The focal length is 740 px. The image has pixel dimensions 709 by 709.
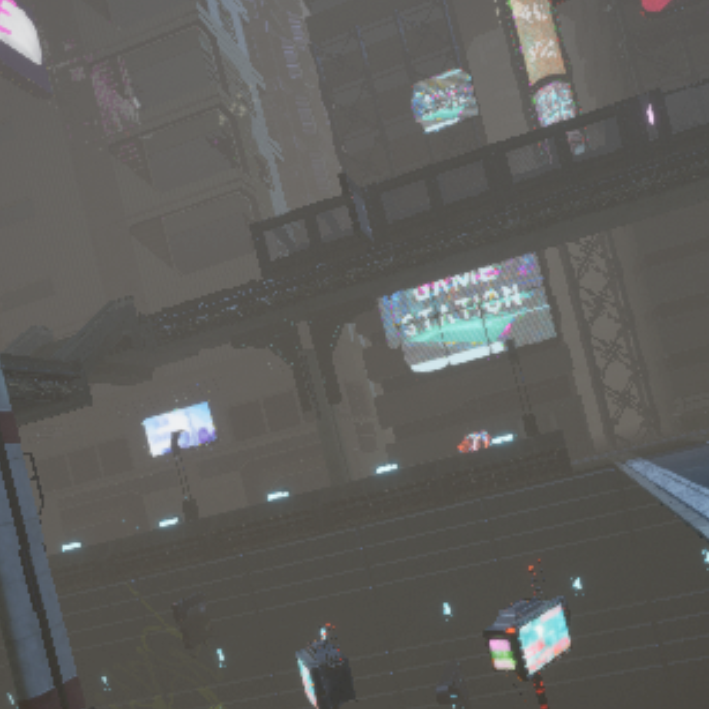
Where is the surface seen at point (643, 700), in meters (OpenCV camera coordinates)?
(12.74, 15.31, 29.96)

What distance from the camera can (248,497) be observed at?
5176 cm

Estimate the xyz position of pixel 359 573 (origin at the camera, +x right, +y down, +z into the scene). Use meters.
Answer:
(0.26, 10.45, 33.72)

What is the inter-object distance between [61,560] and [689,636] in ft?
103

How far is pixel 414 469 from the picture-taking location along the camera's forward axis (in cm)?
3449

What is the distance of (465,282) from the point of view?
44.2m

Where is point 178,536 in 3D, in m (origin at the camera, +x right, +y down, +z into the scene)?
(-8.78, 9.41, 37.13)

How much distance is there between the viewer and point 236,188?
2126 inches

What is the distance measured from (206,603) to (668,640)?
71.3 feet

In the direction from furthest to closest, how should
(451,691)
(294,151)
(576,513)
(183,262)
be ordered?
(294,151), (183,262), (576,513), (451,691)

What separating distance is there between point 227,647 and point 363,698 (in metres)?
7.27

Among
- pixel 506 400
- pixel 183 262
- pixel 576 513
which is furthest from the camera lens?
pixel 183 262

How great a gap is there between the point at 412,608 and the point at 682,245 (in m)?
26.1

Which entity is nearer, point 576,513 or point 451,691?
point 451,691

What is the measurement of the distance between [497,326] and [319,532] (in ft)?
54.6

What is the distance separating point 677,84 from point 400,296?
65.1 ft

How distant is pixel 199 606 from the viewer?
34779 millimetres

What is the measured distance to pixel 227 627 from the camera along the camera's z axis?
35.3 metres

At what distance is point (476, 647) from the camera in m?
31.9

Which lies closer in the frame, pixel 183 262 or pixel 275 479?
pixel 275 479

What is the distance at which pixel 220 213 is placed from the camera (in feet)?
180

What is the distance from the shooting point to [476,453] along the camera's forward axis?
33.8 meters
